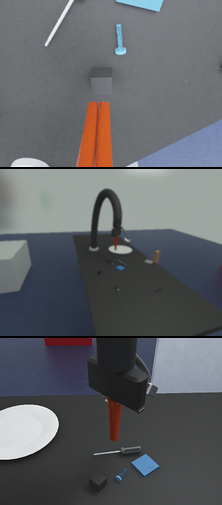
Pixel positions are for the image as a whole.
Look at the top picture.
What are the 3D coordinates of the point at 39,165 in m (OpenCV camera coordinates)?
(-0.168, 0.190, 0.370)

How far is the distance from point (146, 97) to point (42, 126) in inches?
8.08

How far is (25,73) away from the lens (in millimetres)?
236

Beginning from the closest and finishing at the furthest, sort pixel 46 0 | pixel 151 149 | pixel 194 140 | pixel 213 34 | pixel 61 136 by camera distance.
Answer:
pixel 46 0 < pixel 213 34 < pixel 61 136 < pixel 151 149 < pixel 194 140

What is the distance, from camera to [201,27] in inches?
7.93

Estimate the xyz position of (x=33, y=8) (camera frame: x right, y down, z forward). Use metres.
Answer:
(-0.091, -0.087, 0.185)

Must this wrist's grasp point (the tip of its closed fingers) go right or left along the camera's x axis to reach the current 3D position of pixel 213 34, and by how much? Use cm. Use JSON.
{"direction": "right", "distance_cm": 14.3}

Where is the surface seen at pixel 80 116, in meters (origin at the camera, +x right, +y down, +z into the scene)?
(-0.056, 0.060, 0.292)

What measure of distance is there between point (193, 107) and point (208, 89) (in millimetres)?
41

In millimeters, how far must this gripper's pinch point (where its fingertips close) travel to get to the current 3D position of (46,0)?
145

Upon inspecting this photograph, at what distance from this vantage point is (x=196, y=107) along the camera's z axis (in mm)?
286

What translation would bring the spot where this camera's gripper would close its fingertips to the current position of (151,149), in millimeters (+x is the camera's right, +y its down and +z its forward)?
(100, 133, 247)

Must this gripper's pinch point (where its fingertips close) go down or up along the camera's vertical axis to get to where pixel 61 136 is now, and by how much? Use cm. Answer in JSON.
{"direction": "down", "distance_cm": 9.3}

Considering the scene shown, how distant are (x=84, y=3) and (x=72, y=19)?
23 mm

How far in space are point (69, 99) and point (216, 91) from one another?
0.808ft

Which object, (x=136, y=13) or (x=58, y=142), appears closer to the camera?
(x=136, y=13)

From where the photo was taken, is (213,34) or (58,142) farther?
(58,142)

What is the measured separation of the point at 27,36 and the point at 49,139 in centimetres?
21.8

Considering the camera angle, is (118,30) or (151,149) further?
(151,149)

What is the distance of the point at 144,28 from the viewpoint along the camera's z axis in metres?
0.201

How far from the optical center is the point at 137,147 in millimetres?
354

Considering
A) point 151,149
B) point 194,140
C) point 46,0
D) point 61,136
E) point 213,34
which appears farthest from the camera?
point 194,140

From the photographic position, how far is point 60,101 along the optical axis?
0.270m

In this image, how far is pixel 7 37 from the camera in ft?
0.669

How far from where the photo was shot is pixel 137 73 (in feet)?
0.789

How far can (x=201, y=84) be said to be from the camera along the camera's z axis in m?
0.256

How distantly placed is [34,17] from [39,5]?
17mm
